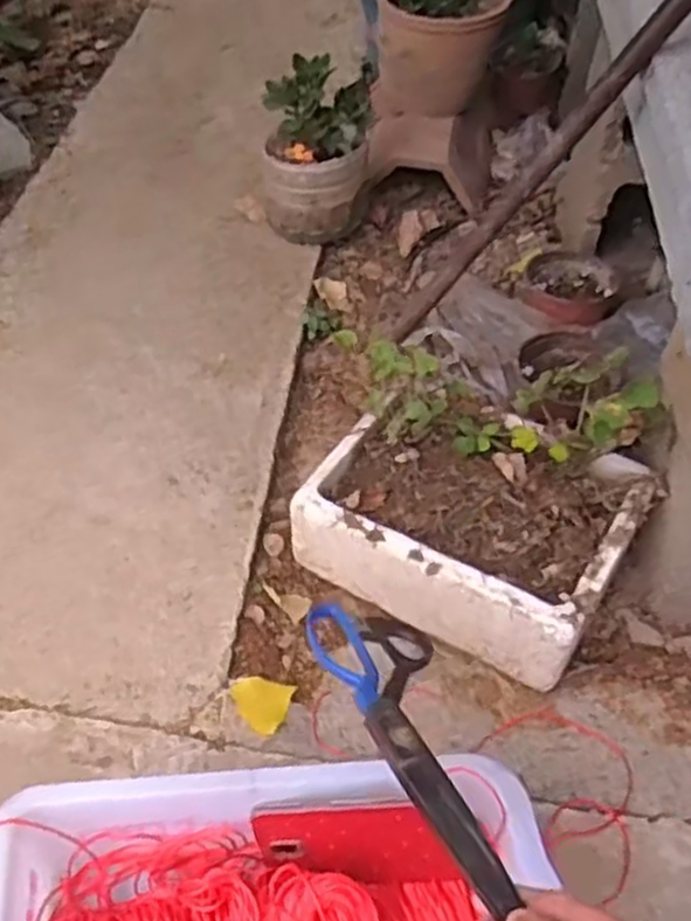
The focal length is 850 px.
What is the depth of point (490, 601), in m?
0.851
